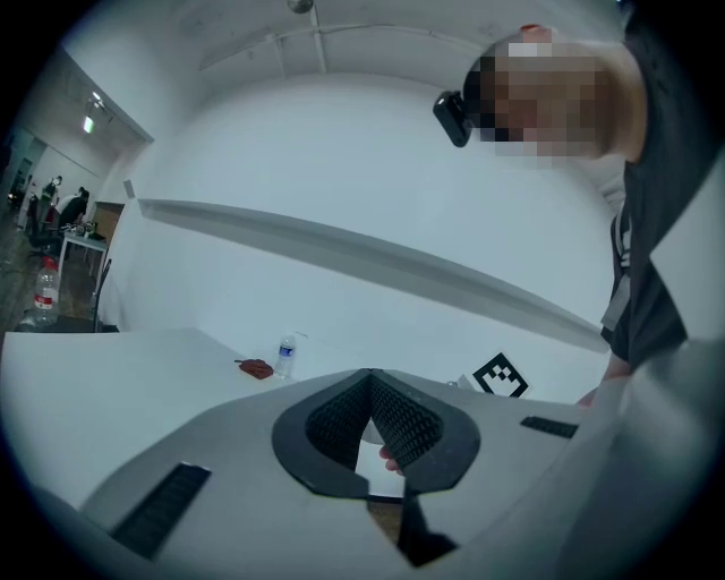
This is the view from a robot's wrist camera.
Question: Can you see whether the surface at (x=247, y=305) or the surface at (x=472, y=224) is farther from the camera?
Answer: The surface at (x=247, y=305)

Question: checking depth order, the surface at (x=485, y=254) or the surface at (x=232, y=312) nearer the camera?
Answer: The surface at (x=485, y=254)

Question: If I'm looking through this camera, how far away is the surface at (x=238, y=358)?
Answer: 66.0 centimetres

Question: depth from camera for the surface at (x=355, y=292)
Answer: 73.3 centimetres

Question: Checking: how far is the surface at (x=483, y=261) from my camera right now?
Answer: 62.0 centimetres

